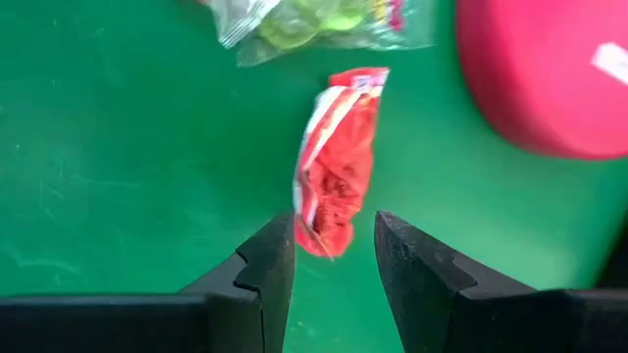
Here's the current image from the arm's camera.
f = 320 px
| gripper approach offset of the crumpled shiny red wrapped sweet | 2 cm |
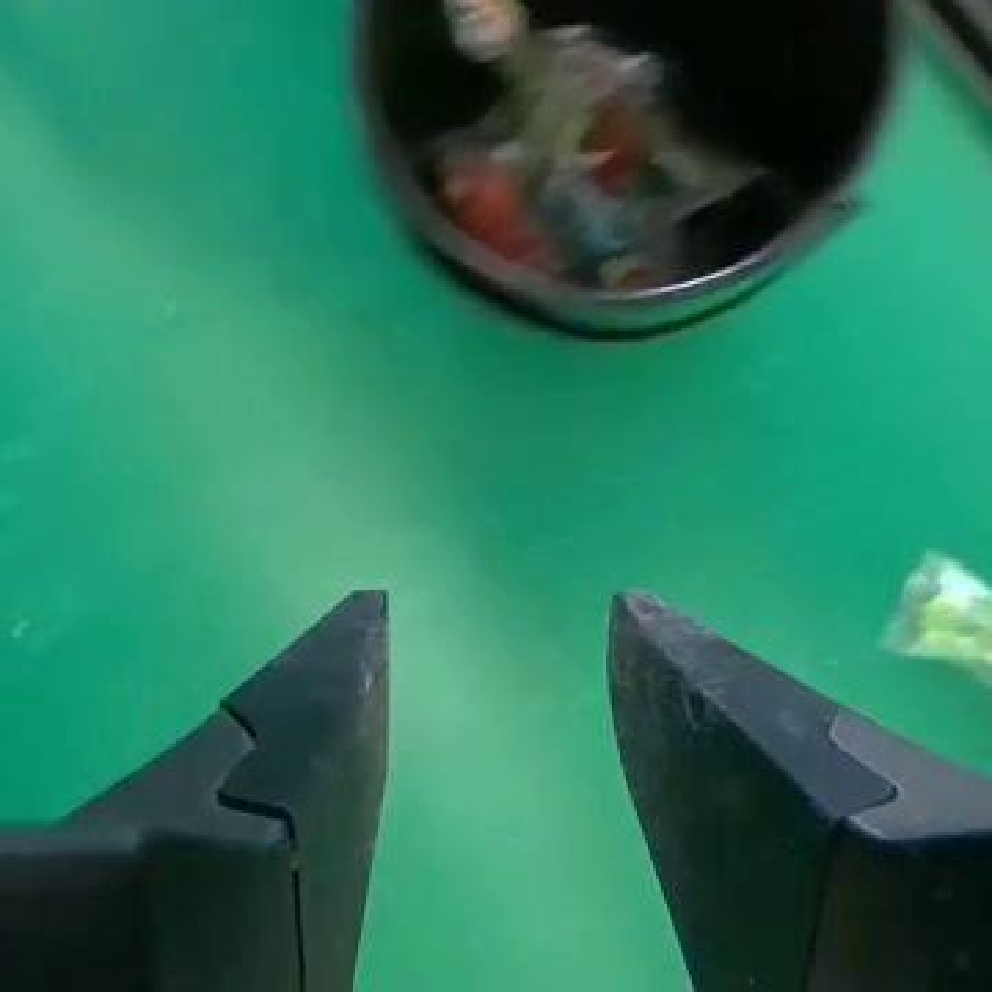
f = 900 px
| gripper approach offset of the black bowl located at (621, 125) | 26 cm |
